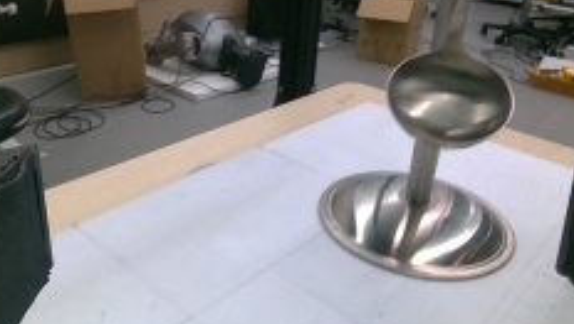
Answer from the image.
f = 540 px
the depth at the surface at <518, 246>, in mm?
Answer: Somewhere near 414 mm.
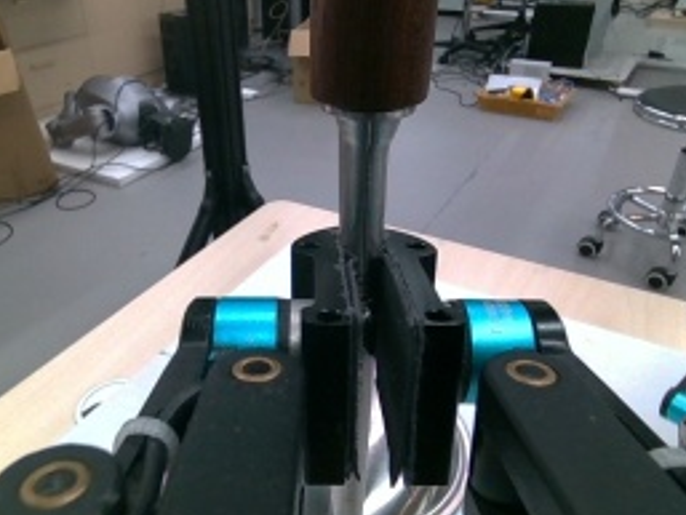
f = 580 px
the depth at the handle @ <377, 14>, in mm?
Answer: Somewhere near 83 mm.
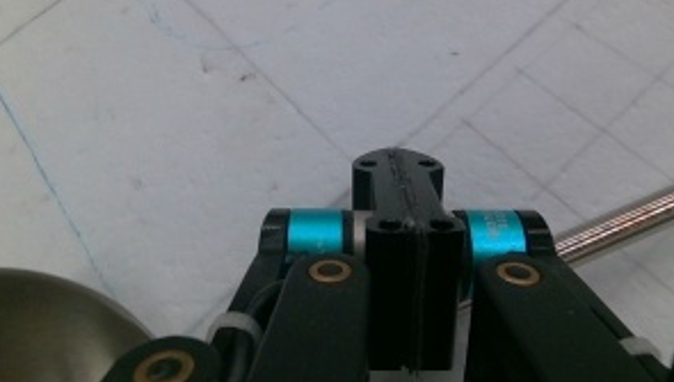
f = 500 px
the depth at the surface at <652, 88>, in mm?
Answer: Somewhere near 114 mm.
